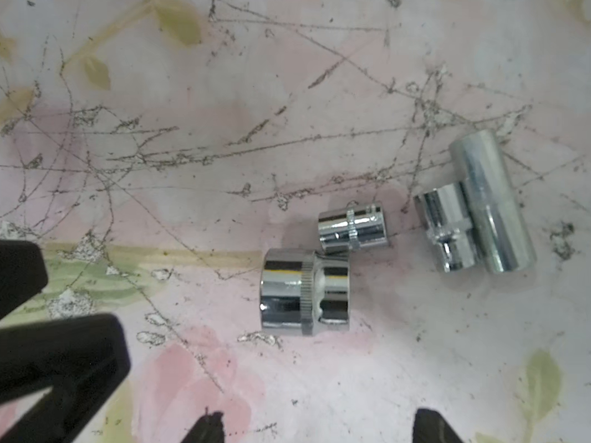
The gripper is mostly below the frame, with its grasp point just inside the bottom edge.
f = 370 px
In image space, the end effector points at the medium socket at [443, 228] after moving up.
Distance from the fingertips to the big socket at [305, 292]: 1.8 inches.
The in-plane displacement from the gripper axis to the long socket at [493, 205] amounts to 2.4 inches right and 1.3 inches up.
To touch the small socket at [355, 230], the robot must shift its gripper 0.6 inches right, 0.8 inches up and 2.5 inches forward.
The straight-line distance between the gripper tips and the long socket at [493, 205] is 3.6 inches.
